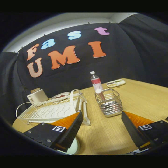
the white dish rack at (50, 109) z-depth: 0.464m
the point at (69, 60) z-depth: 0.814m
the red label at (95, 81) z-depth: 0.497m
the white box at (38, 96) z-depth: 0.628m
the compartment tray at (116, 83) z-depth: 0.585m
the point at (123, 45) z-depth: 0.715m
